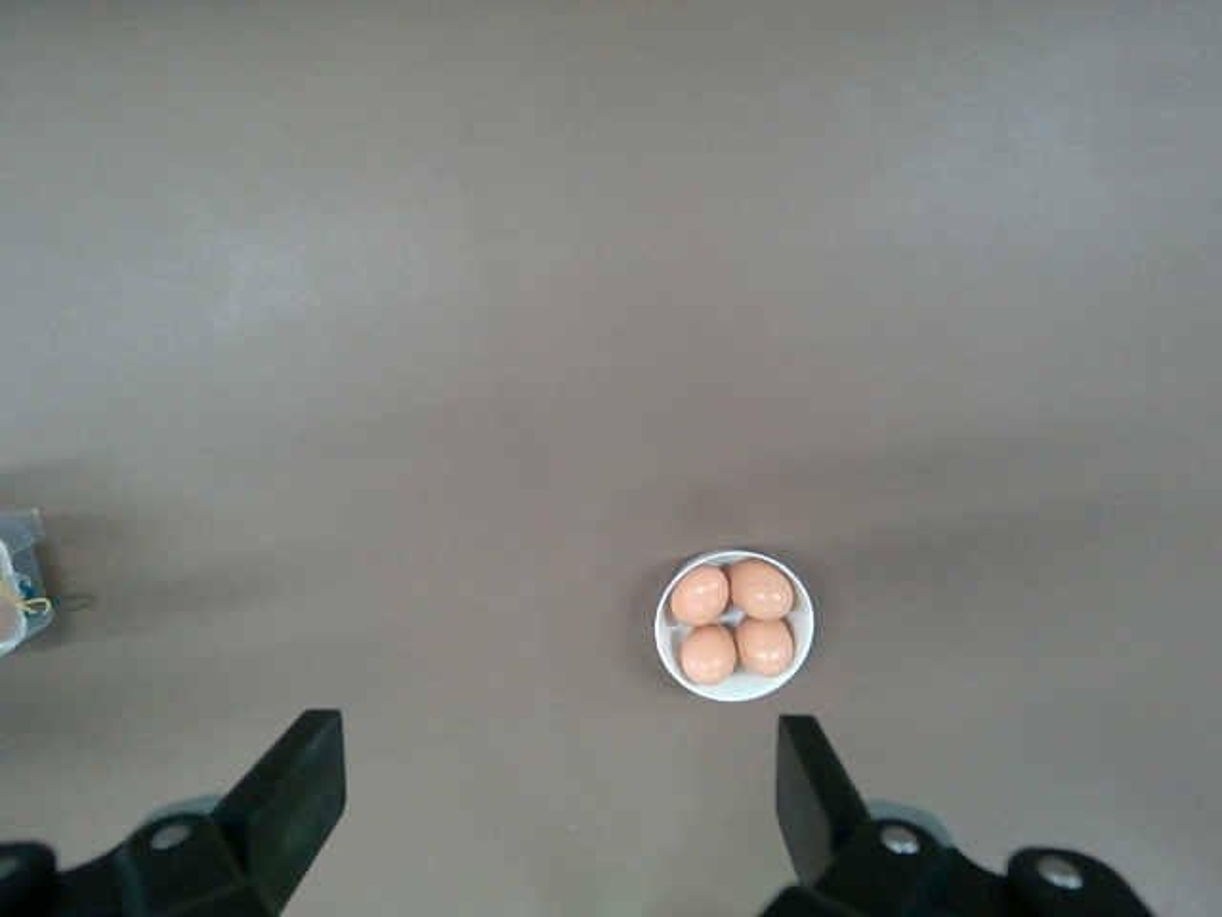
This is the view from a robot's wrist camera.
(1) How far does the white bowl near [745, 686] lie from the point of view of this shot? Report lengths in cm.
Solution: Maybe 56.1 centimeters.
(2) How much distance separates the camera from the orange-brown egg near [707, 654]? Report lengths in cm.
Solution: Close to 54.7 centimeters.
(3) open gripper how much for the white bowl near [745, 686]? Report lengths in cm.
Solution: Probably around 11.9 centimeters.
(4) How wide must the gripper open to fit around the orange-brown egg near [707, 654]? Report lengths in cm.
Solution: Close to 4.1 centimeters.
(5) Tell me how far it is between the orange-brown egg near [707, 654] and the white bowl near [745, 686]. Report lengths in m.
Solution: Best guess: 0.045 meters.
